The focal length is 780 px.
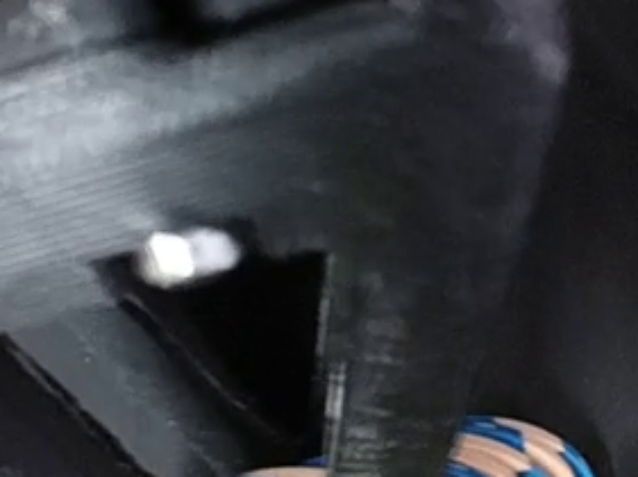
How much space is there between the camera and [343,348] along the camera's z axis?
0.162 feet

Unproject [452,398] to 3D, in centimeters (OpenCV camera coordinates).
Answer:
(0.9, 1.1, 5.3)

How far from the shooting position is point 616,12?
4.56 inches

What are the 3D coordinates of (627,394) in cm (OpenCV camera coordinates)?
(4.7, 2.5, 11.1)

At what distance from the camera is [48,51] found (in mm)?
34

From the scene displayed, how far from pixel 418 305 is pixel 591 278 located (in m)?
0.075

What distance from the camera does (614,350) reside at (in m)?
0.112

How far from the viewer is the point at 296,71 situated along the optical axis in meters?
0.034

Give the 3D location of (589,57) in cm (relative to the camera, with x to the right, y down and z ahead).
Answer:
(4.3, -2.8, 11.6)

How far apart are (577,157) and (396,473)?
0.239ft

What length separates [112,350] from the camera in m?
0.096

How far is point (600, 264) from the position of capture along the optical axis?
0.372 ft

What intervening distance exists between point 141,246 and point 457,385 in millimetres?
24

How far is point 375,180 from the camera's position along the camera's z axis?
1.59 inches

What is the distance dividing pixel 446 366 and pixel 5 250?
2.9 centimetres

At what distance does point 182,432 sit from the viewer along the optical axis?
0.102 meters

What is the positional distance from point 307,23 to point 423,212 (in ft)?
0.044
